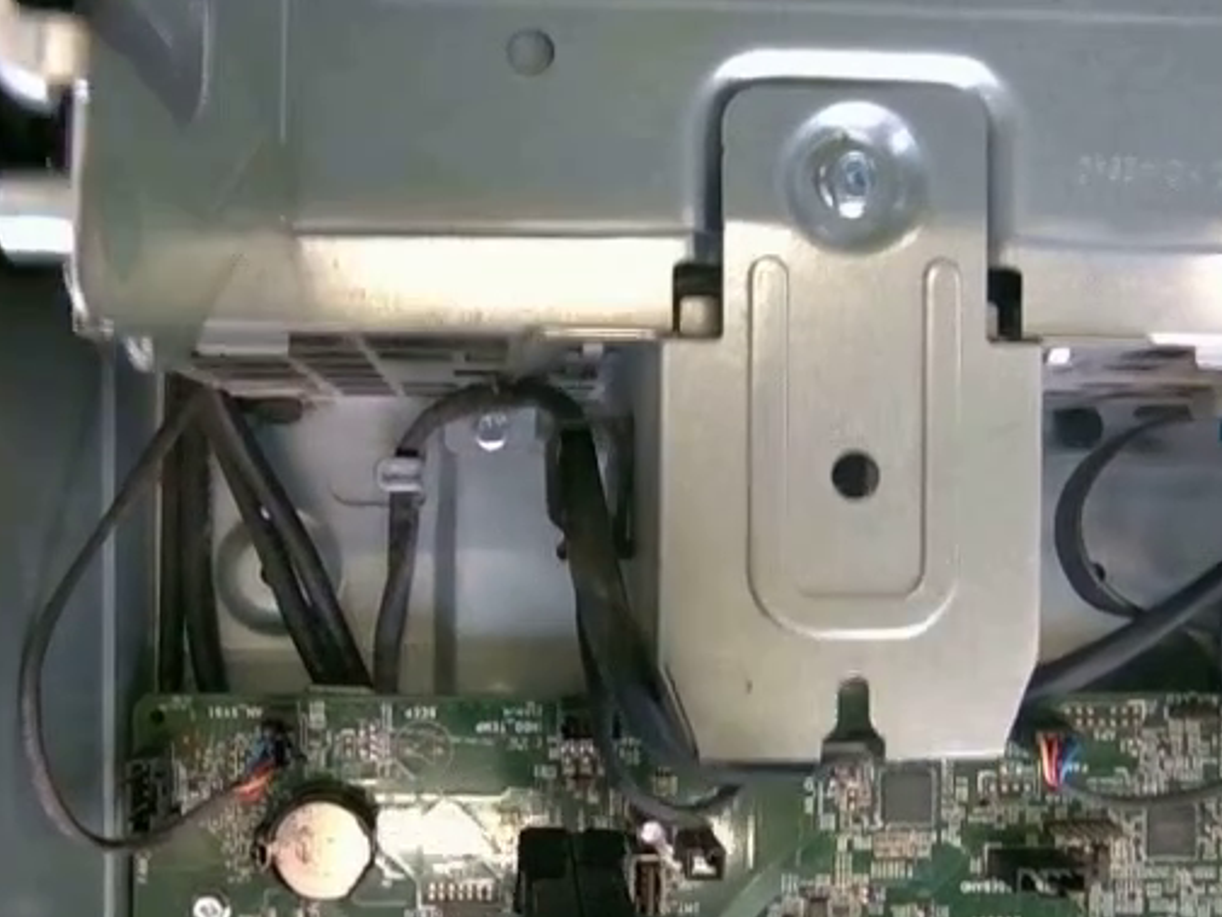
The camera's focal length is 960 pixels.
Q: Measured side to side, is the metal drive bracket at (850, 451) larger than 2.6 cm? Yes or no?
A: yes
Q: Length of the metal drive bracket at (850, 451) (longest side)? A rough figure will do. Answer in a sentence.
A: I'd say 7 cm.
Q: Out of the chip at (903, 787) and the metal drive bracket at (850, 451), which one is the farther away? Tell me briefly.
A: The chip, I'd say.
